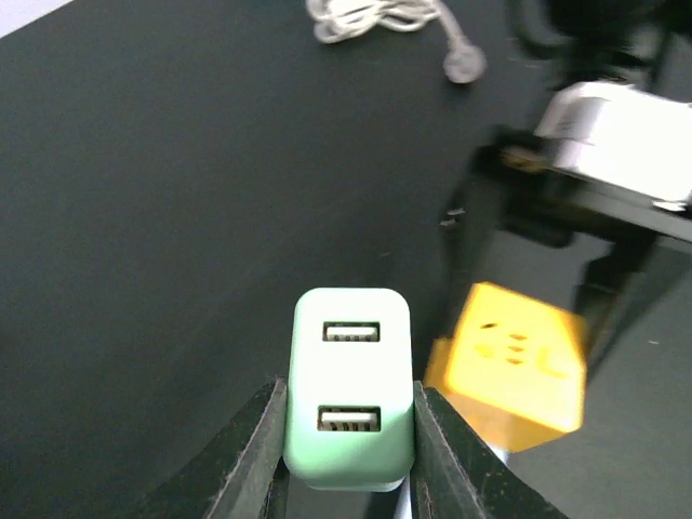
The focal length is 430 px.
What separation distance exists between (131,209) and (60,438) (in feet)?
0.537

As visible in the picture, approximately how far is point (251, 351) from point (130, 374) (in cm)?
7.4

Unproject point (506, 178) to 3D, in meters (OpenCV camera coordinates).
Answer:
(0.075, -0.039, 0.198)

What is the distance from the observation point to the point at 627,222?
183 millimetres

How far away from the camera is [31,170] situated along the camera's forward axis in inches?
13.13

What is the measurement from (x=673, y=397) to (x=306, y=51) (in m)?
0.439

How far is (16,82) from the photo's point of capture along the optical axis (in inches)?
15.21

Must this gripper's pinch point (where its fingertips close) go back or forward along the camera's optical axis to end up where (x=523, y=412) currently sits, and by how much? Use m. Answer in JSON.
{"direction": "forward", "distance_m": 0.085}

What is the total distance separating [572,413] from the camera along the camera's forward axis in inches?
7.15

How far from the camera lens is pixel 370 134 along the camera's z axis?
386 mm

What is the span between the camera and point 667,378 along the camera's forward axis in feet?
0.939

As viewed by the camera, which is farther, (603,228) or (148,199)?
(148,199)

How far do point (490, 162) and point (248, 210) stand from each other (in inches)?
7.63

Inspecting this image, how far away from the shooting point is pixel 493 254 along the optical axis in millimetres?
328

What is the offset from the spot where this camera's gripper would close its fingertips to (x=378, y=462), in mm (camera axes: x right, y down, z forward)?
(5, 4, -17)

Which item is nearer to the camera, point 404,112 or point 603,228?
point 603,228

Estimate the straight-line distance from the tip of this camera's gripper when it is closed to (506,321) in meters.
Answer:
0.131

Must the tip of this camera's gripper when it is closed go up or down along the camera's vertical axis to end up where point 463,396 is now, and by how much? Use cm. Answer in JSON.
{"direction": "down", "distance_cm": 2.6}

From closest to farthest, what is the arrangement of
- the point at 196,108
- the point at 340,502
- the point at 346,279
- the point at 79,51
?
1. the point at 340,502
2. the point at 346,279
3. the point at 196,108
4. the point at 79,51

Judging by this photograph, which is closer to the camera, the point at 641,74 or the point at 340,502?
the point at 641,74

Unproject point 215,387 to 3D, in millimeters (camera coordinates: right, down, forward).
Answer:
(-80, 76, 258)

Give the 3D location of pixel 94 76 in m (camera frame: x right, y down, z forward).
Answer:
(-0.240, -0.177, 0.399)

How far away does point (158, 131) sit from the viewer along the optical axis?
0.367 meters

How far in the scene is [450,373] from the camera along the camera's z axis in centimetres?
18.8

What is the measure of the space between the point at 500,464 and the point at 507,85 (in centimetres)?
46.2

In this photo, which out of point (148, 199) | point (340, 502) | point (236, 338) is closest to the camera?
point (340, 502)

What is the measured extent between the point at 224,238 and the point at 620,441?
297 millimetres
